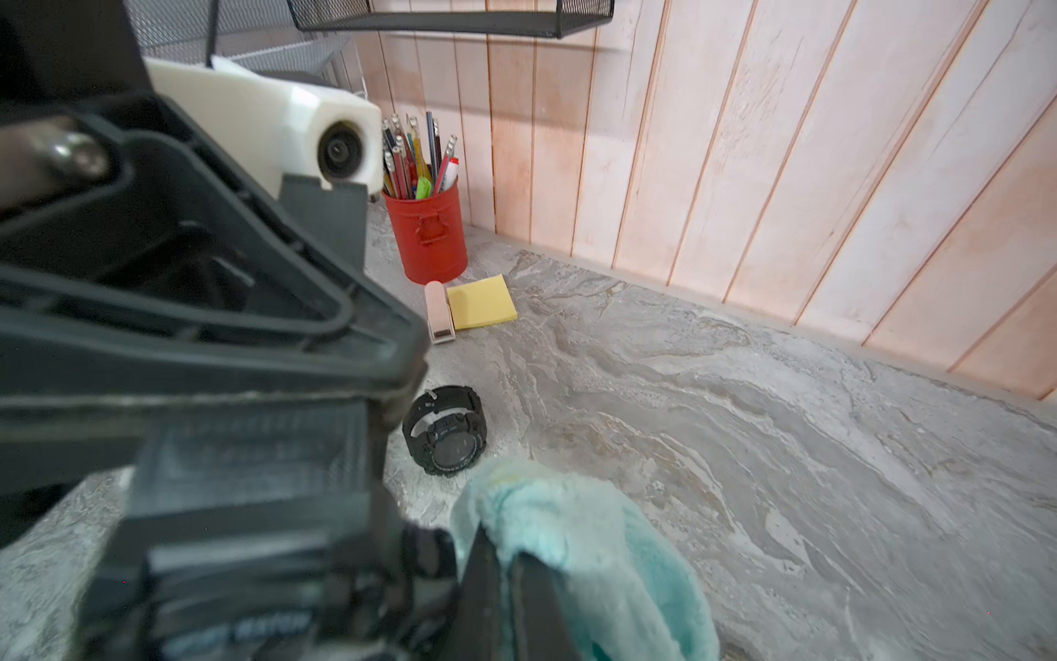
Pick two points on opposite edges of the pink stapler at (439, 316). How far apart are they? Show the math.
Real size ≈ 7.0 cm
Opposite edges: (434, 281), (444, 342)
Apparent size = √((444 − 434)² + (342 − 281)²) = 62 px
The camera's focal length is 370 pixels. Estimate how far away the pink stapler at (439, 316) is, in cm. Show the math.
Distance = focal length × real size ÷ apparent size = 370 × 7.0 ÷ 62 = 41.8 cm
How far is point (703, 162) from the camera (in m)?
0.41
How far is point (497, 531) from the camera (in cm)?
7.9
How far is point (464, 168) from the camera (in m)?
0.60
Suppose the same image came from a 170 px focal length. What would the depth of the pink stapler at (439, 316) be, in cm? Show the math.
Distance = focal length × real size ÷ apparent size = 170 × 7.0 ÷ 62 = 19.2 cm
